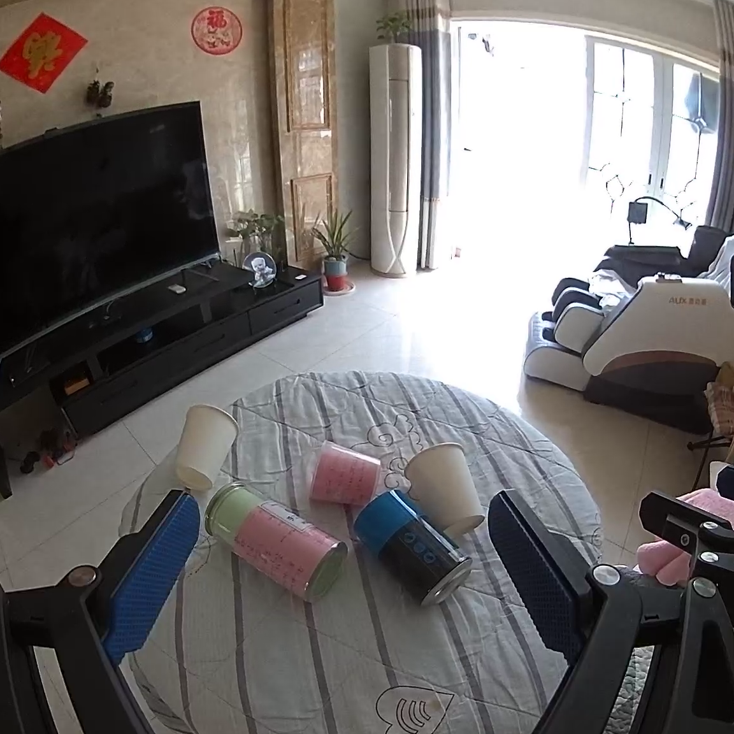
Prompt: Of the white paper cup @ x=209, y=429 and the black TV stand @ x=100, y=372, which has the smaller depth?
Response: Looks like the white paper cup.

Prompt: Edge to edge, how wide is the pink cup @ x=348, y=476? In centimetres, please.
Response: That'd be about 6.8 cm.

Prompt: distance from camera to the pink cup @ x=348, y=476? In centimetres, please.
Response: 40.3 cm from the camera.

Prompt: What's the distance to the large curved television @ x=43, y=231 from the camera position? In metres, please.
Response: The large curved television @ x=43, y=231 sits about 1.161 m away.

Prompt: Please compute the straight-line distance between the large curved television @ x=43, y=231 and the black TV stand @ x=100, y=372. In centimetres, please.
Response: Close to 65.7 cm.

